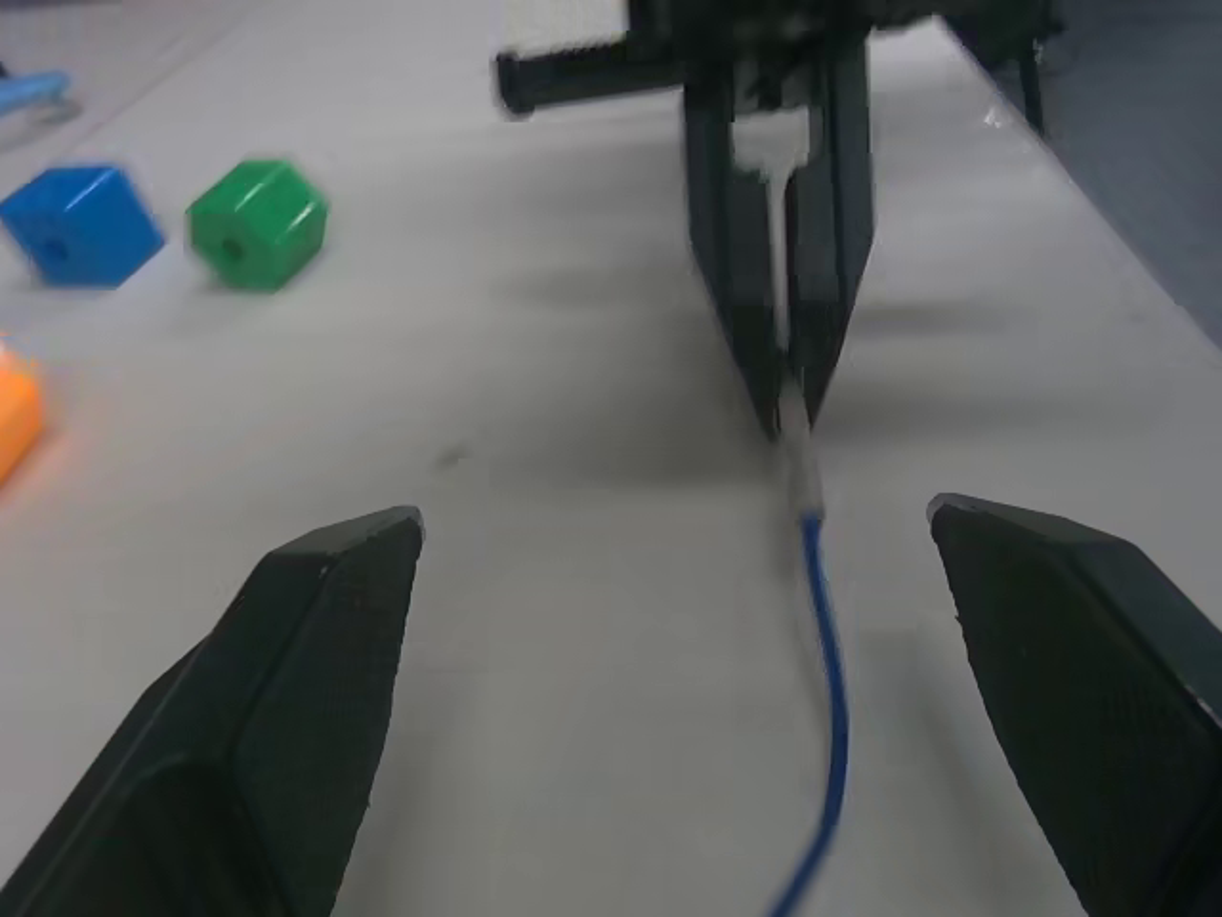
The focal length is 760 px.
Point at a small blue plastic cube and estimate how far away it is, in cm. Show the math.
Pixel: (83, 224)
Endpoints: (44, 171), (123, 282)
Apparent size = sqrt((123 - 44)**2 + (282 - 171)**2) = 136 px
Physical size ~ 4.2 cm
Depth = focal length * physical size / apparent size = 760 * 4.2 / 136 = 23.5 cm
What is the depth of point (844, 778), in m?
0.108
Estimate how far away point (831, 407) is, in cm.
15.8
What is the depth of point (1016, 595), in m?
0.080
